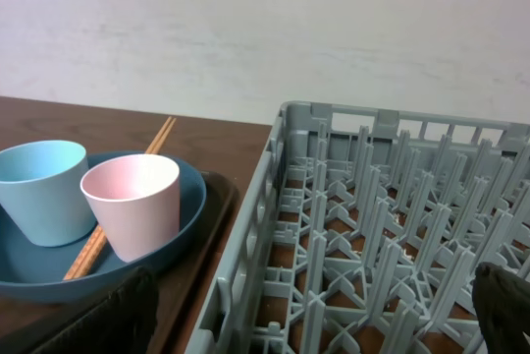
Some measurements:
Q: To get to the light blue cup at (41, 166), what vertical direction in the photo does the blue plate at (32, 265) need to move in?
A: up
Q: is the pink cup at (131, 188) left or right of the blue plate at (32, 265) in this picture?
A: right
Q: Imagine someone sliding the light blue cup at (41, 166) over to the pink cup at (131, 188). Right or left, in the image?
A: right
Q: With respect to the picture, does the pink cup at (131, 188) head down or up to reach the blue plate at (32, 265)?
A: down
